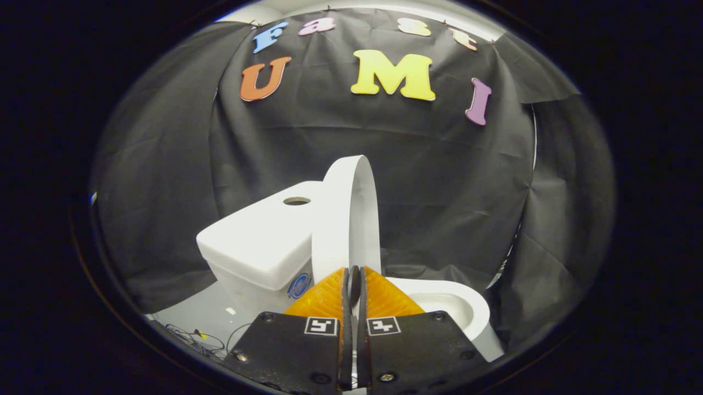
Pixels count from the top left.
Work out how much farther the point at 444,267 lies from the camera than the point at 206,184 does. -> 177 millimetres behind.
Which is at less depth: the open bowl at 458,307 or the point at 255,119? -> That would be the open bowl at 458,307.
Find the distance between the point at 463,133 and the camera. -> 691 millimetres.
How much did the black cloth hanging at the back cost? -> The photo doesn't show what the cloth cost, so I can't tell.
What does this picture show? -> It shows a gripper in front of a white toilet, with colorful letters on a black backdrop behind it.
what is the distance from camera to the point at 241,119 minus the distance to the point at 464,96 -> Roughly 115 millimetres farther from the camera.
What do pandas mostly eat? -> Bamboo
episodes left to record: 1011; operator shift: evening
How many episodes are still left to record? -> There are 1011 episodes left to record.
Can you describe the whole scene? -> A gripper with orange fingers reaches toward a white toilet whose seat or lid is raised. Behind it hangs a wrinkled black cloth with colorful letters spelling "Fast UMI". The round fisheye view is surrounded by darkness.
